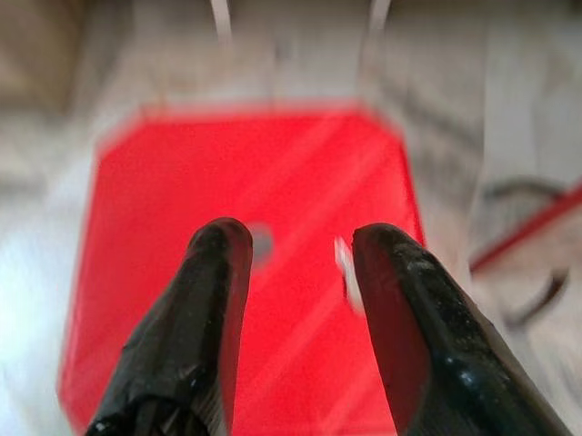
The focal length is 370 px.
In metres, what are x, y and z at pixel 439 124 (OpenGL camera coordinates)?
(0.355, 0.188, -0.824)

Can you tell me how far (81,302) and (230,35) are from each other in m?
0.803

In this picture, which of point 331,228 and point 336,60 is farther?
point 336,60

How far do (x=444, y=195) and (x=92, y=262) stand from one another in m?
0.707

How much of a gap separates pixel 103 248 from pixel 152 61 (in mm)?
738

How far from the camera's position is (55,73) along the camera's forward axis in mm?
803

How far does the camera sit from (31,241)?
761 millimetres

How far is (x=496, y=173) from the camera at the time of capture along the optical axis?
798 millimetres

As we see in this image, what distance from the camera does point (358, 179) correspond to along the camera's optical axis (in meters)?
0.296

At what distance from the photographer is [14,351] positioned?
681 mm

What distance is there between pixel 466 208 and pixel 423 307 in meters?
0.800

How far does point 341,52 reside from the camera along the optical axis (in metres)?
0.878

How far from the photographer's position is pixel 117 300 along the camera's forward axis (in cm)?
26.8

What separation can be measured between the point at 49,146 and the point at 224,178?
2.392 feet

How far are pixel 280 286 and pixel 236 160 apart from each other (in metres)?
0.109

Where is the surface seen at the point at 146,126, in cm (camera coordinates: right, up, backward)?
(-11.7, 6.9, -31.4)

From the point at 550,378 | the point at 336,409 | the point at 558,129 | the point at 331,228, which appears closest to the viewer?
the point at 336,409

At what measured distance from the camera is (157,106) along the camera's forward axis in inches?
33.20

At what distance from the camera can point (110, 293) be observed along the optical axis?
26.9cm

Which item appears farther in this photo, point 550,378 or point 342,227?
point 550,378

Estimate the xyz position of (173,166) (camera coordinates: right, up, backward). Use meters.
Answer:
(-0.091, 0.034, -0.300)

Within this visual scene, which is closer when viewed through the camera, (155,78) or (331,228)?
(331,228)

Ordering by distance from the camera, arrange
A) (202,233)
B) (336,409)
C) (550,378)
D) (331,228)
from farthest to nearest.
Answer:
(550,378), (331,228), (336,409), (202,233)
